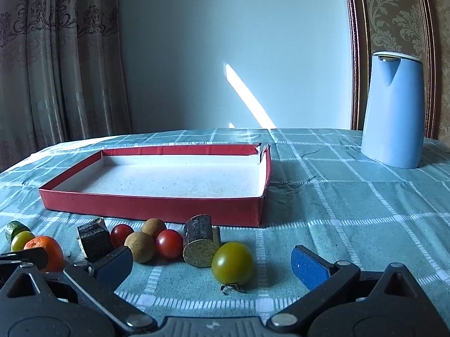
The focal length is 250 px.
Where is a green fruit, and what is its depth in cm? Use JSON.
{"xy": [232, 265], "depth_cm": 17.6}
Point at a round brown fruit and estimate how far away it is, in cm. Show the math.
Location: (140, 243)
Opposite edges: (133, 232), (149, 260)
Span in pixels = sqrt((149 - 133)^2 + (260 - 232)^2) = 32 px
Real span ≈ 2.8 cm
Depth = focal length * real span / span in pixels = 250 * 2.8 / 32 = 21.9 cm
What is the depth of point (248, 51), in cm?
102.0
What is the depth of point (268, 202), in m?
0.30
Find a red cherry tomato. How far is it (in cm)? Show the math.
Location: (169, 242)
Opposite edges: (169, 229), (169, 258)
Span in pixels = 258 - 229 = 29 px
Real span ≈ 2.7 cm
Depth = focal length * real span / span in pixels = 250 * 2.7 / 29 = 23.3 cm
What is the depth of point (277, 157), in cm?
44.9
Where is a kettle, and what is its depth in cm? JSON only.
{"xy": [395, 113], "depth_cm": 36.2}
